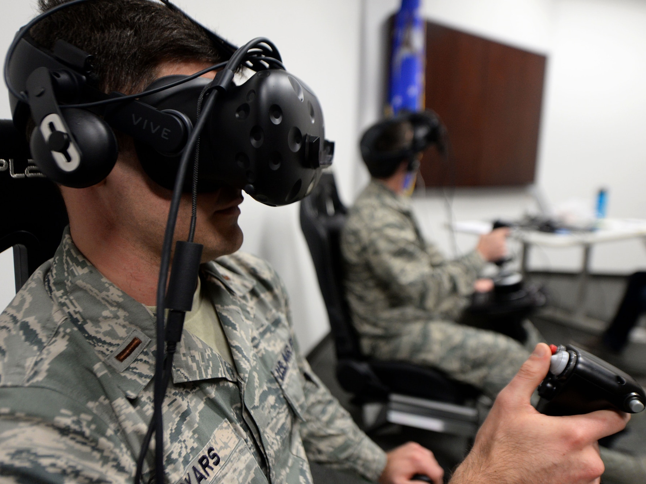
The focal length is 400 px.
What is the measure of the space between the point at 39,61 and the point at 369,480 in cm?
76

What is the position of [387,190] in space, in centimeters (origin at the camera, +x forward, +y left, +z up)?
(139, -22, 18)

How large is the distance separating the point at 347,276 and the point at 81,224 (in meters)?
0.91

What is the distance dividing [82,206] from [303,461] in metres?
0.47

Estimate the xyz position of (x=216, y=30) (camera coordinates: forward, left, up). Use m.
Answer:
(0.93, 0.24, 0.48)

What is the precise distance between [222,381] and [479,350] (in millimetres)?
870

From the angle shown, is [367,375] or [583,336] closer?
[367,375]

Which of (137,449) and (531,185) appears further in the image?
(531,185)

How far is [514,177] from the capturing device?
10.8 ft

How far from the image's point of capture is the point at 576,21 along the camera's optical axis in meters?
3.27

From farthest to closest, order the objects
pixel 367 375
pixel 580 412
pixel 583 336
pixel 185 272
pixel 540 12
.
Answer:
pixel 540 12, pixel 583 336, pixel 367 375, pixel 580 412, pixel 185 272

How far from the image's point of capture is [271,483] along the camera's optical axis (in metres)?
0.52

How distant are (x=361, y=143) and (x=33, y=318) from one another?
1.20 m

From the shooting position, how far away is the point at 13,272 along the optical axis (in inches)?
24.5

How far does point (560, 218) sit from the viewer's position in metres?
2.16

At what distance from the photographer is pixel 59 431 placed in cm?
38

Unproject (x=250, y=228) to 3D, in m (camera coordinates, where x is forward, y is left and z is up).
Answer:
(1.27, 0.23, 0.04)

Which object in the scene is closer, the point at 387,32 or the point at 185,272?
the point at 185,272

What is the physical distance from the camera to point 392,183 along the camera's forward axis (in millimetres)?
1458

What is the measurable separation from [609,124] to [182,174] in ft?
13.3

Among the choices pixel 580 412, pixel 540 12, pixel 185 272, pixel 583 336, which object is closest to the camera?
pixel 185 272

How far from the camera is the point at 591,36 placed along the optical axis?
328 centimetres

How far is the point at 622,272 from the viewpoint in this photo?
3.53 metres
